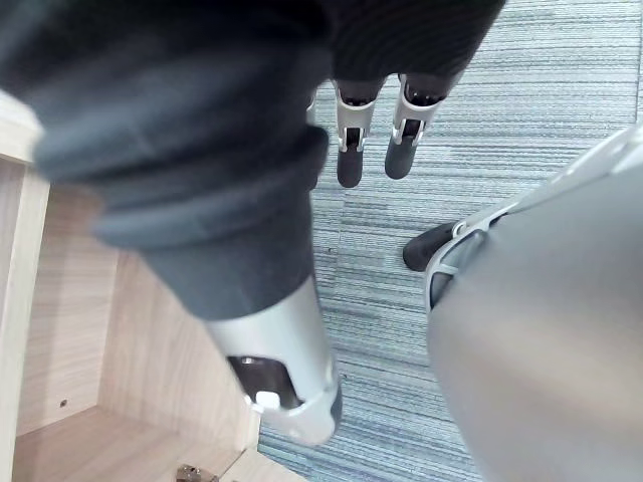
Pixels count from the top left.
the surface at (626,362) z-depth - 9 cm
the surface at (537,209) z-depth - 14 cm
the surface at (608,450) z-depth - 9 cm
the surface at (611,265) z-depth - 10 cm
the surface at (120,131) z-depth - 4 cm
